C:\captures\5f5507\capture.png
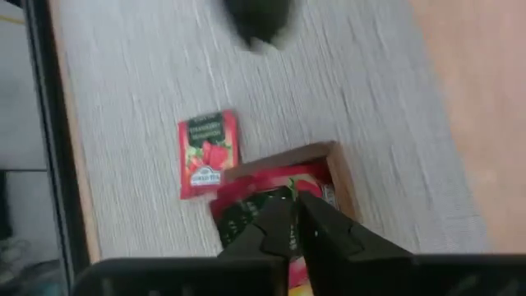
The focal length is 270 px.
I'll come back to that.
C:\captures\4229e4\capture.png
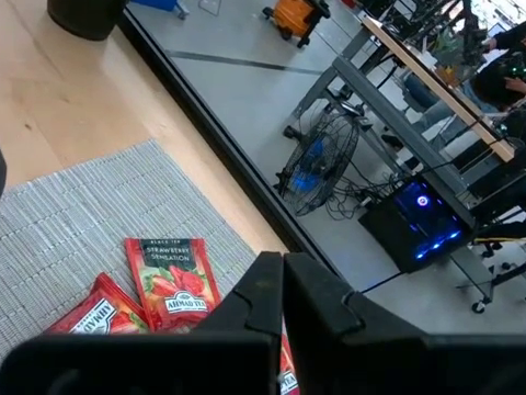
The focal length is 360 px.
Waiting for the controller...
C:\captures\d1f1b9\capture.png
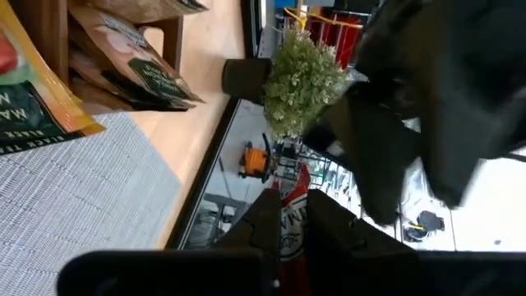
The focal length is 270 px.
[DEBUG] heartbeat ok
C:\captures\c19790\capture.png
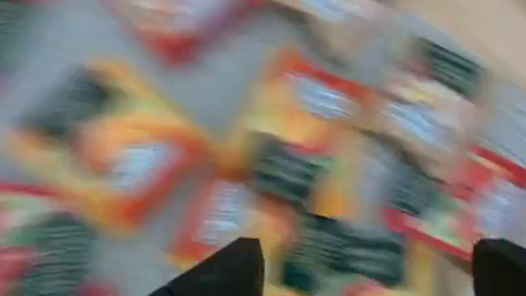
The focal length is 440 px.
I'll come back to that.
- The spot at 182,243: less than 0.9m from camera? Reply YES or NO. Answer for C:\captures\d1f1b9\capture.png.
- YES.
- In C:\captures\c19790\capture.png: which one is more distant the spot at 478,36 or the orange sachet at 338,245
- The spot at 478,36 lies farther out.
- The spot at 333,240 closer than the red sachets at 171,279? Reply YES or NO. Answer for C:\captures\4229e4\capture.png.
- NO.
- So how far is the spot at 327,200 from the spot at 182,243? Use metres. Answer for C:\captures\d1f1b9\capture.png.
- Approximately 0.362m.
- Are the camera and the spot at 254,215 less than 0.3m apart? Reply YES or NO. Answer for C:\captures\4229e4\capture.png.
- NO.
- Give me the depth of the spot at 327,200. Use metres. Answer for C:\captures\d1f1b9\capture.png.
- That's 0.089m.
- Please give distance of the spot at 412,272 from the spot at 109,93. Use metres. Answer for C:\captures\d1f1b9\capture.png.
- Roughly 0.146m.
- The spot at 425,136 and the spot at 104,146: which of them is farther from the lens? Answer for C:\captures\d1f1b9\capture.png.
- The more distant is the spot at 104,146.
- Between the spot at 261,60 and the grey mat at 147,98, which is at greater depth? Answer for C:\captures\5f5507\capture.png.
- It would be the grey mat at 147,98.
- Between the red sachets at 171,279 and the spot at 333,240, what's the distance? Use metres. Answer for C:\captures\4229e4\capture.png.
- 1.753m
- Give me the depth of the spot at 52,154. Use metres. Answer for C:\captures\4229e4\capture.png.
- Approximately 0.259m.
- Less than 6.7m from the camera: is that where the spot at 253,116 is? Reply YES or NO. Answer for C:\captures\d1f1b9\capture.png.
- YES.
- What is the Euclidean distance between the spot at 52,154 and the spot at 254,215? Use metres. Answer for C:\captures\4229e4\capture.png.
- Straight line: 0.186m.
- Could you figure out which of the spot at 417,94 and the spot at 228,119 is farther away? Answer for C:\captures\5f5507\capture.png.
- The spot at 228,119 is farther.
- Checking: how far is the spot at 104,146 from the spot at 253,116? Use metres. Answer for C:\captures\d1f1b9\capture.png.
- I get 3.833m.
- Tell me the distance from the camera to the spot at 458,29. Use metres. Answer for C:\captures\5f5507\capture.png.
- Somewhere near 0.179m.
